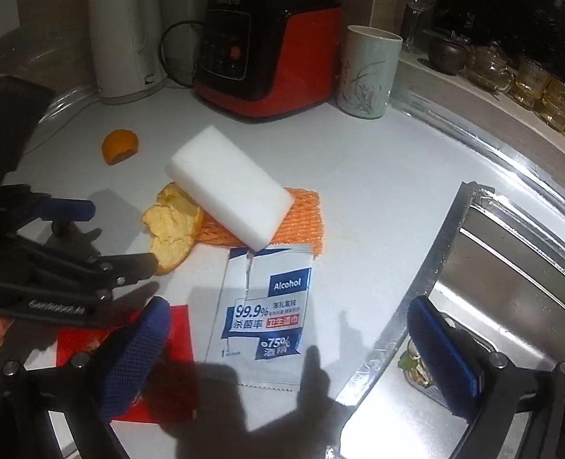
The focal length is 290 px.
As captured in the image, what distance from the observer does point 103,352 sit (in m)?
0.074

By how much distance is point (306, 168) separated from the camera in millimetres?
330

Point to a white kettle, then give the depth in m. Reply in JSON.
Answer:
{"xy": [125, 36], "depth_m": 0.354}

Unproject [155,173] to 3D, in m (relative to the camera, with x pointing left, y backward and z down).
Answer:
(0.152, -0.316, -0.066)

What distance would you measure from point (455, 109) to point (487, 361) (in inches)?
18.13

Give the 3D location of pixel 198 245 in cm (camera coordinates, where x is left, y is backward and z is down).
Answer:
(7.6, -25.2, 1.4)

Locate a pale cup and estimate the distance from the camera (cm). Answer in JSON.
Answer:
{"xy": [366, 72], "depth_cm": 35.9}

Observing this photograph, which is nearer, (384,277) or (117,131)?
(384,277)

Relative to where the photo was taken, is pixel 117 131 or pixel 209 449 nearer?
pixel 209 449

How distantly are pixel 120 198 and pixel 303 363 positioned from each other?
0.254 metres

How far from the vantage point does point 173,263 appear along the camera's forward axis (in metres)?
0.227

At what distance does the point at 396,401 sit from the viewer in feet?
1.089

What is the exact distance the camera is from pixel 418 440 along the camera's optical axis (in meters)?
0.290

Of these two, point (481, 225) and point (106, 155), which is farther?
point (481, 225)

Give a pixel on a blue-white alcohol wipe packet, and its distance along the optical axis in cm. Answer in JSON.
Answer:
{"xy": [263, 312], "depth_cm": 20.8}

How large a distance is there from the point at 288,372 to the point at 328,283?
82mm

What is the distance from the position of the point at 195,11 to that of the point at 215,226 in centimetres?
42.2

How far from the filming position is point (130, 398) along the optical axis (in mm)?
72

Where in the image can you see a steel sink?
(537, 284)

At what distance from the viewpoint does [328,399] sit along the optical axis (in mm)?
174

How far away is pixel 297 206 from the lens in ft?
0.838
